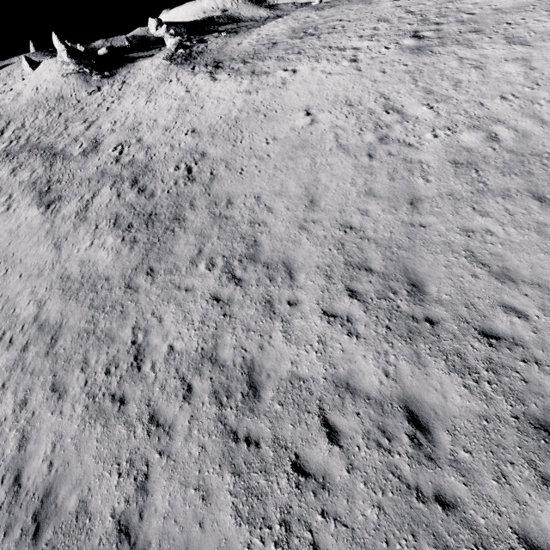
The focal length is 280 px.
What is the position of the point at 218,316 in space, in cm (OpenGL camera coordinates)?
(-192, -142, -940)

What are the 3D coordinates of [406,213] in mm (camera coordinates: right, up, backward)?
(5175, 2411, -10789)

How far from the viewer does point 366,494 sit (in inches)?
220

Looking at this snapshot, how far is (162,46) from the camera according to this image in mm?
59562

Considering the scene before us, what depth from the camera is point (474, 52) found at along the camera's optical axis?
16.6m

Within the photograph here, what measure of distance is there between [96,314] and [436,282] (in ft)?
40.1

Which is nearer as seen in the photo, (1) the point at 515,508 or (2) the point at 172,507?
(1) the point at 515,508

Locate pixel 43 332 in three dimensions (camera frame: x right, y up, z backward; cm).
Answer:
(-901, -222, -1070)

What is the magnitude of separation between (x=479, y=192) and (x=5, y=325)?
19815mm

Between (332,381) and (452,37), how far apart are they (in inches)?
952

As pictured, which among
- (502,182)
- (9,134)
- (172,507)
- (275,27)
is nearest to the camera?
(172,507)

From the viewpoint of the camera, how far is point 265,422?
6.94 metres

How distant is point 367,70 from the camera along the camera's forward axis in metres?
19.1

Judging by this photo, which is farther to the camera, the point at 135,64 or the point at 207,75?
the point at 135,64

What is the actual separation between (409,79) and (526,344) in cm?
1726

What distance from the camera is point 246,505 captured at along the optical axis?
19.3ft

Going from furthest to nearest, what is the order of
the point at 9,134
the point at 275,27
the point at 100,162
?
the point at 275,27, the point at 9,134, the point at 100,162

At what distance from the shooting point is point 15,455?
303 inches

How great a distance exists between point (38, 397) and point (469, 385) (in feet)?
41.0

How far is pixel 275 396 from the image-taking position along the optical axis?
731 centimetres

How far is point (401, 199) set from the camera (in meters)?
11.3

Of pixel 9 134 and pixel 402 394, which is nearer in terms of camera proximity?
pixel 402 394

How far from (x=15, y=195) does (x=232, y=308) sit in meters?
20.4
